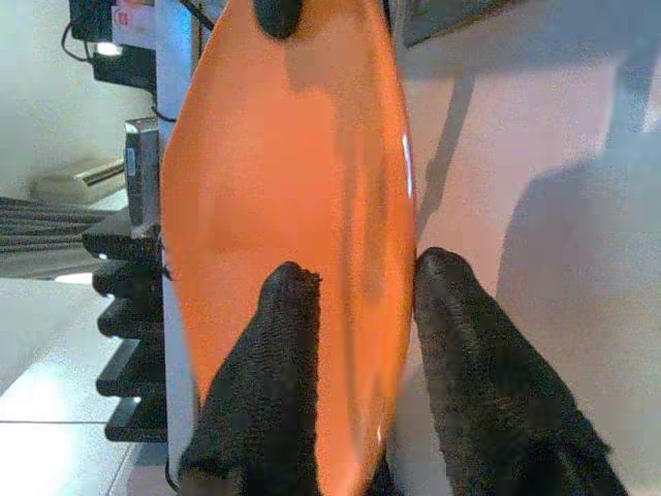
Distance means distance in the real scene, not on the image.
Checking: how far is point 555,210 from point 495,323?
10.7 cm
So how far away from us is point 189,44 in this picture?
41.9 cm
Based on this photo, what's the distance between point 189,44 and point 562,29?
37.2 cm
